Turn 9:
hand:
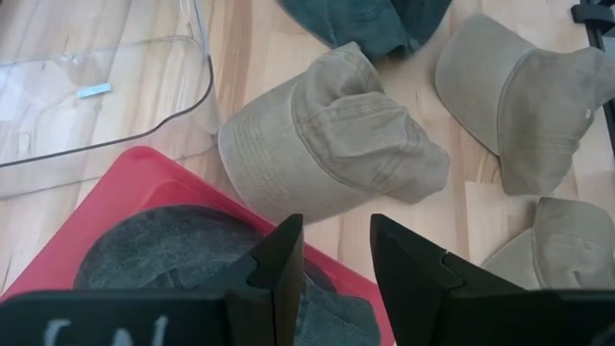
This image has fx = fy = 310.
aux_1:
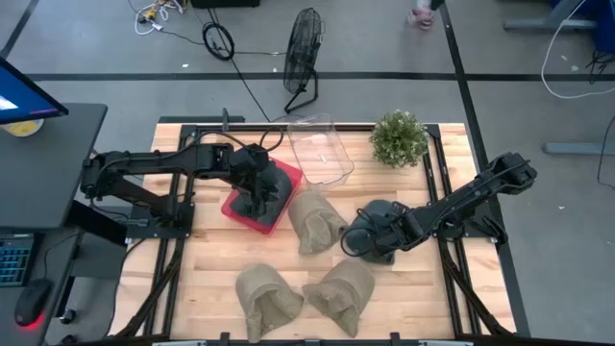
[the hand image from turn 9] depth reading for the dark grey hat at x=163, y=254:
24.8cm
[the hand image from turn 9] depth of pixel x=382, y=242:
8.9cm
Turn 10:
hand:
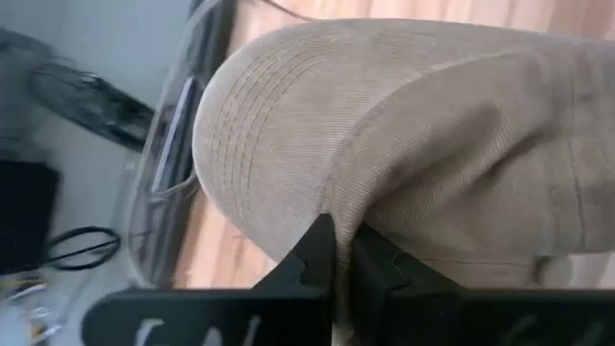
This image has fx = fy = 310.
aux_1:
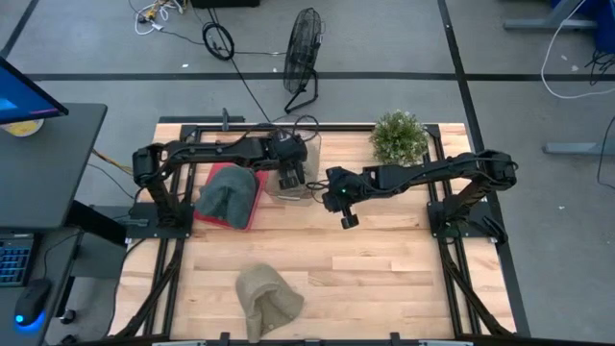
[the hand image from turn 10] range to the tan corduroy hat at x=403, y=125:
9.8cm
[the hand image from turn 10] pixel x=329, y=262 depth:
7.1cm
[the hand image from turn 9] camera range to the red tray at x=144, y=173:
30.4cm
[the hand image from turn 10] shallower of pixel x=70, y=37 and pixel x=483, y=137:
pixel x=483, y=137
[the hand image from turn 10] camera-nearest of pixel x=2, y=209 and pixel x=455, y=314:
pixel x=455, y=314
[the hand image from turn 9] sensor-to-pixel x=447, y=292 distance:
5.8cm
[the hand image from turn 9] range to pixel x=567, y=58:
31.3cm
